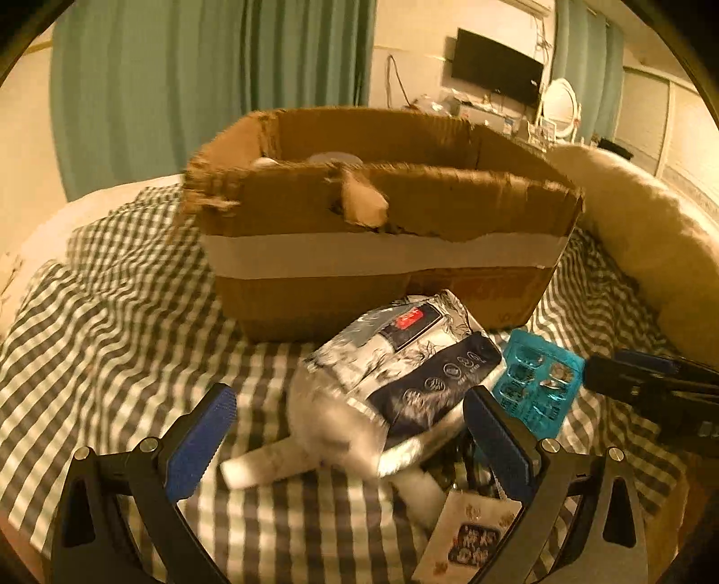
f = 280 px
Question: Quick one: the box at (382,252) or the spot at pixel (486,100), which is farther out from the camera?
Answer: The spot at pixel (486,100) is further.

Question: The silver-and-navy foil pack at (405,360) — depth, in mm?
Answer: It's about 126 mm away.

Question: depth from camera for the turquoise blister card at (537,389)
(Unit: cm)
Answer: The turquoise blister card at (537,389) sits about 15 cm away.

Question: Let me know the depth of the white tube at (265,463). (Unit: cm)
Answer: Around 14 cm.

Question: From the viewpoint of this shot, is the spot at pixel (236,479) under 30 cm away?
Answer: yes

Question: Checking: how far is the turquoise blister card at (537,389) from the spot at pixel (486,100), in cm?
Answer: ~213 cm

